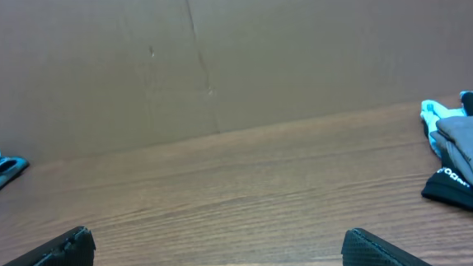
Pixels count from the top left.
(1) With respect to the gripper, is the black garment at <447, 189> located on the left or on the right?
Solution: right
(2) How far ahead of the fingertips, in the direction they point, is the black garment at <447, 189> (millimeters)?
Solution: roughly 181 millimeters
